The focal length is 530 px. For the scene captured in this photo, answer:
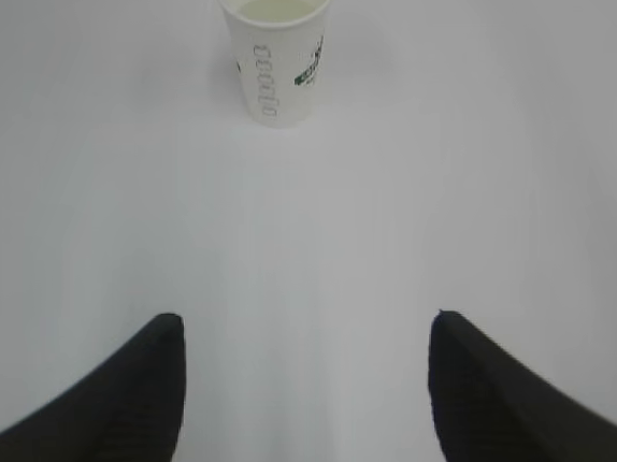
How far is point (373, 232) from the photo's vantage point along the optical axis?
0.397m

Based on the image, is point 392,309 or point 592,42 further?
point 592,42

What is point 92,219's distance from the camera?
39.9 centimetres

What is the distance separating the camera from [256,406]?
0.330 metres

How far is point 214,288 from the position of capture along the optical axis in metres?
0.371

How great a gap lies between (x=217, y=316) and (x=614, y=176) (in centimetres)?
32.7

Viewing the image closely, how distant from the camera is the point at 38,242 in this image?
389 millimetres

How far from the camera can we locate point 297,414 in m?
0.328

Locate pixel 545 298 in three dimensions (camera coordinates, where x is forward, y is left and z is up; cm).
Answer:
(37.0, -16.2, -4.6)

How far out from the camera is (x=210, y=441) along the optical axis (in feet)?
1.046

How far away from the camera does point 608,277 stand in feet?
1.244

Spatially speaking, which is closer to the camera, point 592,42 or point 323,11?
point 323,11

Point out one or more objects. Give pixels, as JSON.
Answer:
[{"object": "water", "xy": [273, 9]}]

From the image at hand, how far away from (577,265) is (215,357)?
0.261 metres

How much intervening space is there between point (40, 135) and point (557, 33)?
485 mm

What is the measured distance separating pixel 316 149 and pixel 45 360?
0.824 feet

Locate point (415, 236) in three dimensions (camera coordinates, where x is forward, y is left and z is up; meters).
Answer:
(0.395, -0.080, -0.004)
